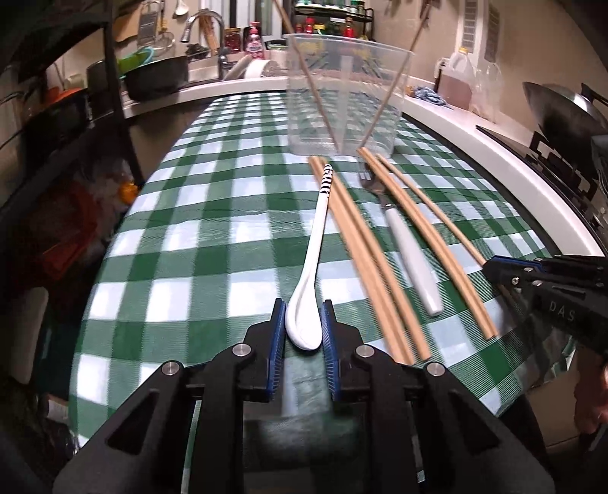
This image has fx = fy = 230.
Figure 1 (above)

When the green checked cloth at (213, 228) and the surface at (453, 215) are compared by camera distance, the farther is the surface at (453, 215).
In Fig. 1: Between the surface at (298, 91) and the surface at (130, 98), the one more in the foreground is the surface at (298, 91).
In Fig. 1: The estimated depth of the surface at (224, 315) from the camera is 12.7 cm.
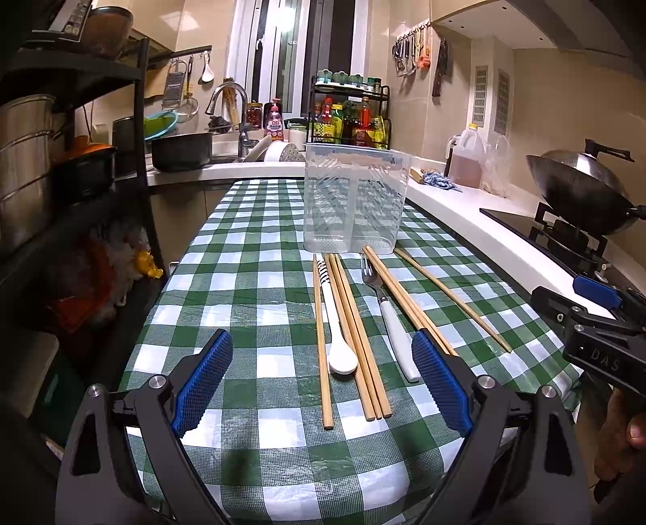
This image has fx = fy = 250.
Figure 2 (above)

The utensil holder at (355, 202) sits 33.3 cm from the camera.
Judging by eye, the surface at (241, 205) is 53.2 cm from the camera.
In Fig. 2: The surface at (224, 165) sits 74.8 cm from the camera.
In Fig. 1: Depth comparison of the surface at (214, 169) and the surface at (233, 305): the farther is the surface at (214, 169).
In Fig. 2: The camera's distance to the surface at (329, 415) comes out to 14.9 cm.
